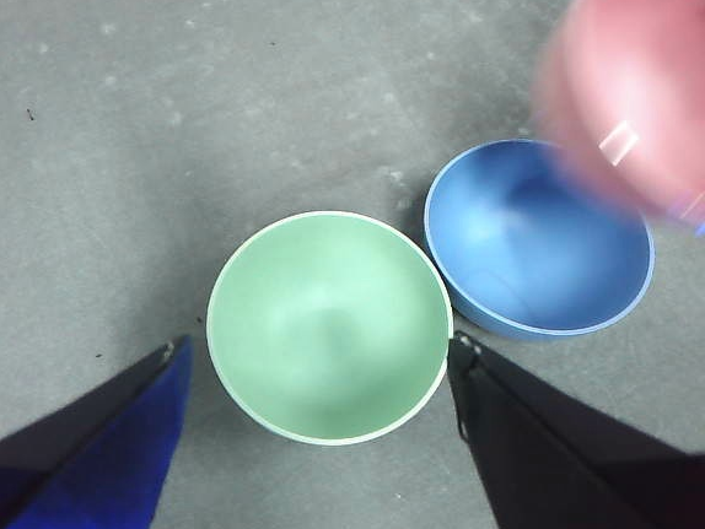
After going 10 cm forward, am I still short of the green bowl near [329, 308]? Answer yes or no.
yes
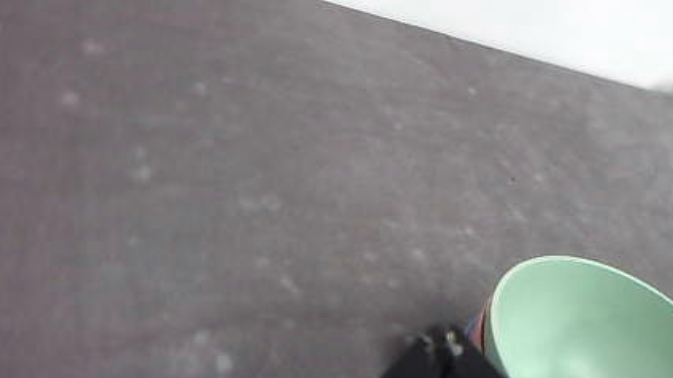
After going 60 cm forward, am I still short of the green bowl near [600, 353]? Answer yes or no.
no
